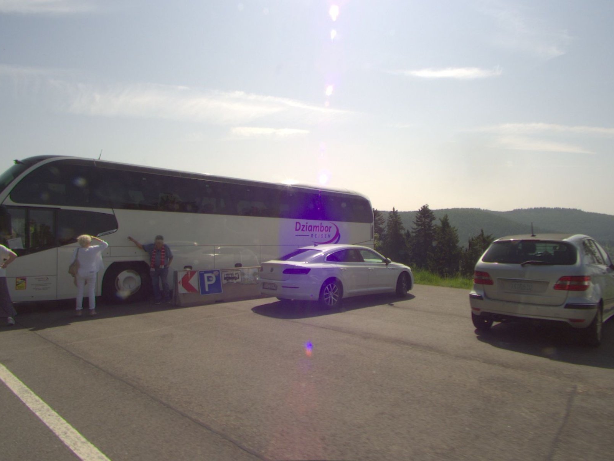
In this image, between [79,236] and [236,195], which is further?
[236,195]

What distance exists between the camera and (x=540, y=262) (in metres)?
5.93

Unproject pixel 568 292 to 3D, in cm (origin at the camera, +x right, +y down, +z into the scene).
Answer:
(365, 83, 518)

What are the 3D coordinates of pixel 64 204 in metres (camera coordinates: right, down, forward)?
(-5.34, -0.54, 8.39)

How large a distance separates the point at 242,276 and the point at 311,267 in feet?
8.79

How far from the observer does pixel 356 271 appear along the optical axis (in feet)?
29.7

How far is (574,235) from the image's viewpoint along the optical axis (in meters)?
6.01

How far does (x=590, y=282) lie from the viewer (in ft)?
16.7

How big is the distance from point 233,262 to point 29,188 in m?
5.21

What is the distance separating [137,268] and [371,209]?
9572 millimetres

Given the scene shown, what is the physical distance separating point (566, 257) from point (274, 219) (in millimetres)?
8395

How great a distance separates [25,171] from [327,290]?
6.80 metres

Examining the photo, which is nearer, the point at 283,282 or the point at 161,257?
the point at 283,282

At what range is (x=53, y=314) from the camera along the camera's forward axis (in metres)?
7.93

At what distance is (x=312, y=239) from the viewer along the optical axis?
13.5 metres

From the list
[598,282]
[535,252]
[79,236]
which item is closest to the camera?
[598,282]

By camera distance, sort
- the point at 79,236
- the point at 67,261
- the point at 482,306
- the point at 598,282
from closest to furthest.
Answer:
1. the point at 598,282
2. the point at 482,306
3. the point at 79,236
4. the point at 67,261

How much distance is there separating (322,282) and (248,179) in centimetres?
501

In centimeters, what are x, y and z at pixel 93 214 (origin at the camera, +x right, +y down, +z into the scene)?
(-493, -36, 877)

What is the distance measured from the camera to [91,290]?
7.83 meters

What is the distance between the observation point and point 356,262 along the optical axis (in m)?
9.20

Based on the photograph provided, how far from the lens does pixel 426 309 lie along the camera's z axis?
8507mm

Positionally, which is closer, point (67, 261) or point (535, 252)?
point (535, 252)
